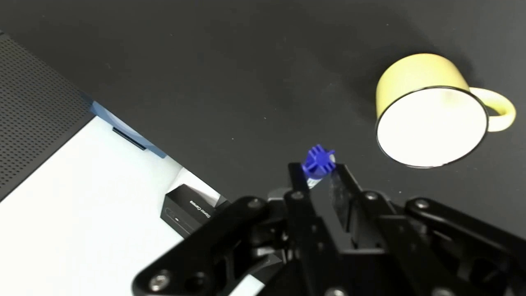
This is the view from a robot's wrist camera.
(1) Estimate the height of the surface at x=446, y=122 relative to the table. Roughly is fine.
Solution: about 0.07 m
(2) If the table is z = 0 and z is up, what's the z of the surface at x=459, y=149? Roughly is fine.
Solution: about 0.09 m
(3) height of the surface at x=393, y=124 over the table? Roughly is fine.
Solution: about 0.08 m
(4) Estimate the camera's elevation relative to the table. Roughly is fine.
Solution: about 0.34 m
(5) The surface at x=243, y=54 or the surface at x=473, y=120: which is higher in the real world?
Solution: the surface at x=473, y=120
